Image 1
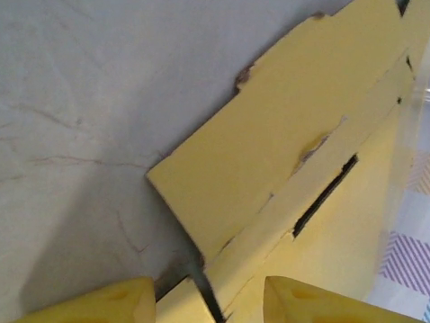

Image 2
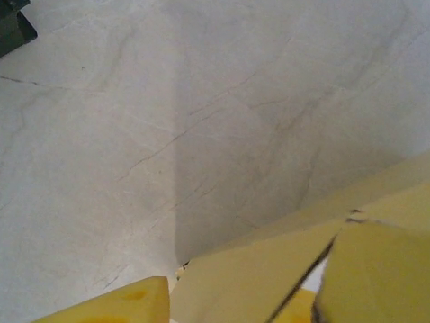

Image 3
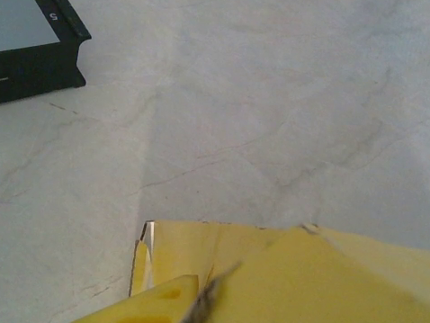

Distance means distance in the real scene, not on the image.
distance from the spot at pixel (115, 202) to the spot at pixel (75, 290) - 5.1 cm
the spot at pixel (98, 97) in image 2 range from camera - 18.6 cm
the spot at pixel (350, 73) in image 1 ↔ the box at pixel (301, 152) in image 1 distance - 4.5 cm
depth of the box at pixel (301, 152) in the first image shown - 12.9 cm
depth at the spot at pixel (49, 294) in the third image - 16.3 cm
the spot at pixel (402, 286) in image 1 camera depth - 63.8 cm
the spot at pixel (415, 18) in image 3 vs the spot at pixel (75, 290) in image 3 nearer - the spot at pixel (75, 290) in image 3
